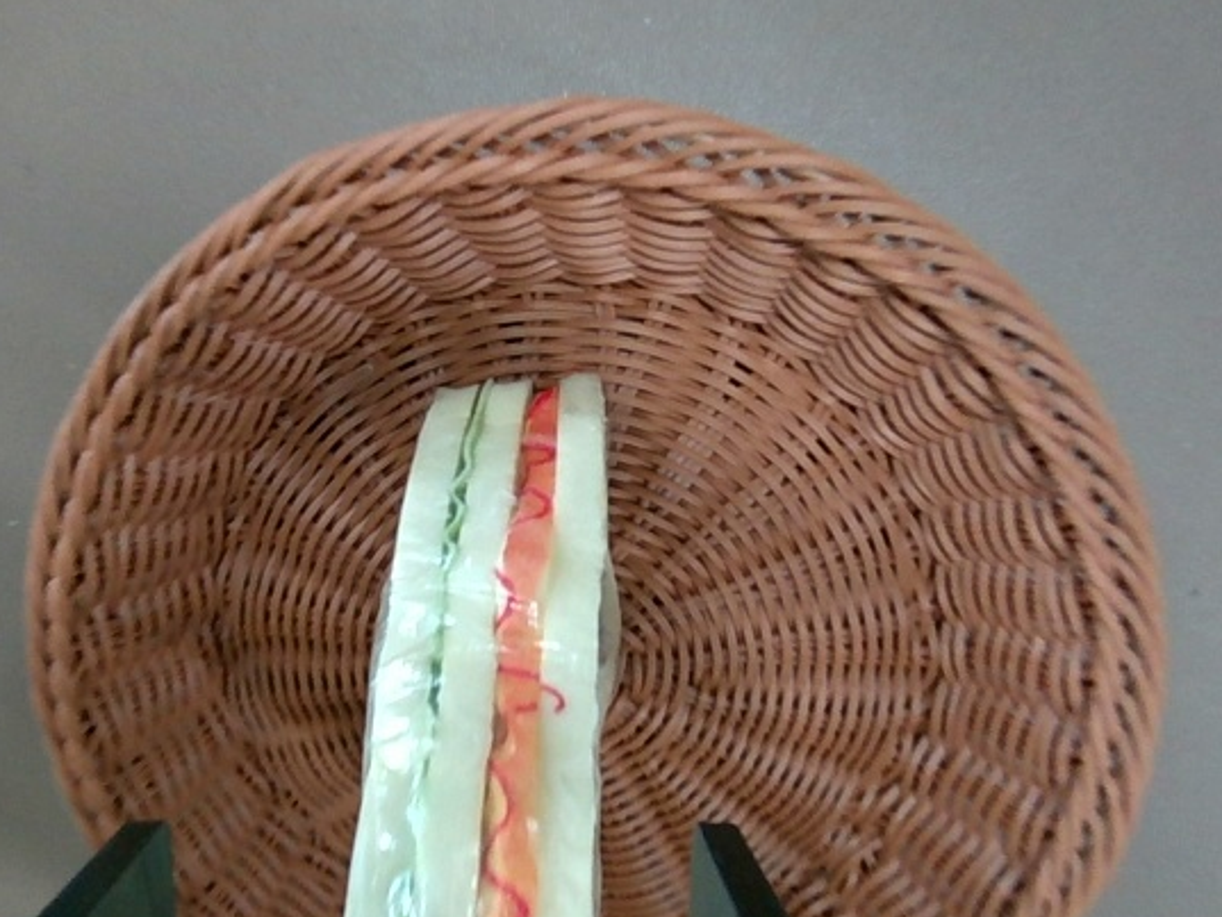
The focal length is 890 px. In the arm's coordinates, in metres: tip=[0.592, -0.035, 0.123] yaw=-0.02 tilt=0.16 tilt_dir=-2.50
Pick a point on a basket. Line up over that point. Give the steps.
Basket: pixel (863, 517)
Going straight down, the gripper lands at: (448, 807)
Error right in the picture ≈ 0.101 m
Error up in the picture ≈ 0.037 m
Picture right, in the arm's axes = (cos(yaw), sin(yaw)) = (cos(-0.02), sin(-0.02)) = (1.000, -0.020)
Picture up, in the arm's axes = (-sin(yaw), cos(yaw)) = (0.020, 1.000)
Move = error right × picture right + error up × picture up = 0.101 × (1.000, -0.020) + 0.037 × (0.020, 1.000) = (0.102, 0.035) m
New position = tip + move = (0.592, -0.035) + (0.102, 0.035) = (0.694, 0.000) m
Length of the move = √(0.102² + 0.035²) = 0.108 m
Lined up already (within 0.02 m)? 0.108 ≥ 0.02, so no
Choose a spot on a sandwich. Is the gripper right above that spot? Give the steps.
Sandwich: pixel (479, 724)
Going straight down, the gripper lands at: (448, 807)
Error right in the picture ≈ 0.005 m
Error up in the picture ≈ 0.013 m
Picture right, in the arm's axes = (cos(yaw), sin(yaw)) = (cos(-0.02), sin(-0.02)) = (1.000, -0.020)
Picture up, in the arm's axes = (-sin(yaw), cos(yaw)) = (0.020, 1.000)
Move = error right × picture right + error up × picture up = 0.005 × (1.000, -0.020) + 0.013 × (0.020, 1.000) = (0.005, 0.013) m
New position = tip + move = (0.592, -0.035) + (0.005, 0.013) = (0.597, -0.022) m
Length of the move = √(0.005² + 0.013²) = 0.014 m
Lined up (within 0.02 m)? 0.014 < 0.02, so yes
